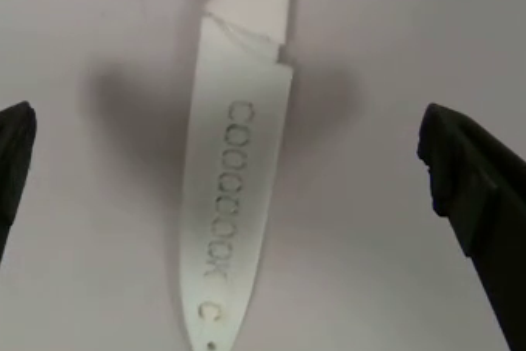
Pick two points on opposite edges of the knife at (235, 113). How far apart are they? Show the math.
Real span ~ 2.8 cm
Endpoints: (190, 108), (284, 119)
Apparent span = sqrt((284 - 190)**2 + (119 - 108)**2) = 95 px
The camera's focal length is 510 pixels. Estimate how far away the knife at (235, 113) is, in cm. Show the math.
Distance from the camera = focal length * real span / apparent span = 510 * 2.8 / 95 = 15.0 cm
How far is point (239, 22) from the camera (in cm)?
14.1
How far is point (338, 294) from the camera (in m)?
0.172
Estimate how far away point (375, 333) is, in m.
0.175
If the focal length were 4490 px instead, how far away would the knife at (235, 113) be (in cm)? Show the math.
Distance from the camera = focal length * real span / apparent span = 4490 * 2.8 / 95 = 132.3 cm
